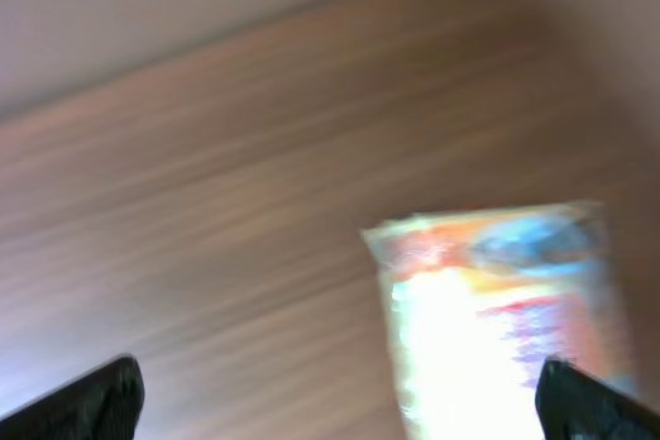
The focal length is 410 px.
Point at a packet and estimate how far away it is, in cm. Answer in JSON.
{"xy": [500, 292], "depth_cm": 28.8}
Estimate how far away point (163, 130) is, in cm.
34.1
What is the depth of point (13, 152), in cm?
34.0
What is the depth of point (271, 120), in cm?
34.0
